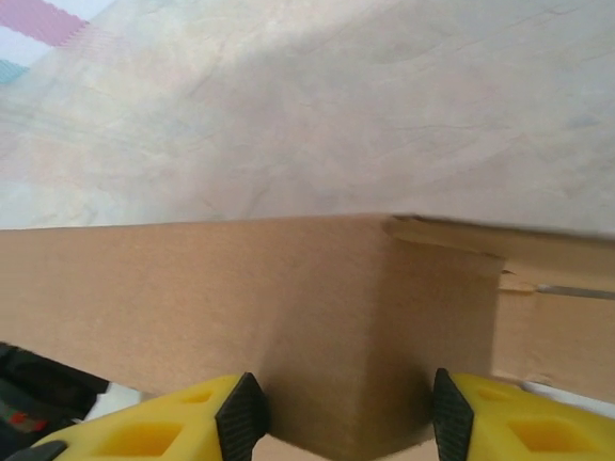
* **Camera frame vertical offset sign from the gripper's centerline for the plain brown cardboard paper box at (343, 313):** Up
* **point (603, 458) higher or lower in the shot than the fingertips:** Lower
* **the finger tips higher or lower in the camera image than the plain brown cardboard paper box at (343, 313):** Lower
